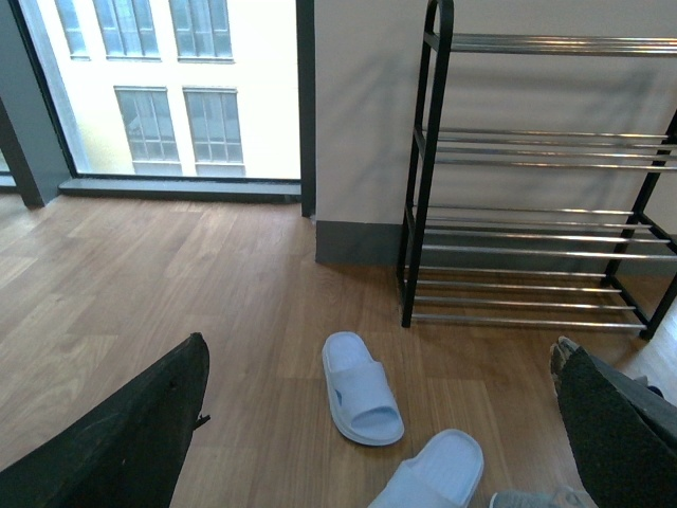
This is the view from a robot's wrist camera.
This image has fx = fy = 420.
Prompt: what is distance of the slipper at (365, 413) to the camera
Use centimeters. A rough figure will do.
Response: around 62 centimeters

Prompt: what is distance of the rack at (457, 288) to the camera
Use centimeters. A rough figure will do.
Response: around 93 centimeters

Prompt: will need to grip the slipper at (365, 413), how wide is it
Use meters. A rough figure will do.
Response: around 0.09 meters

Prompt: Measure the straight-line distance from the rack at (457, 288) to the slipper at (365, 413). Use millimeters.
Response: around 415 millimeters

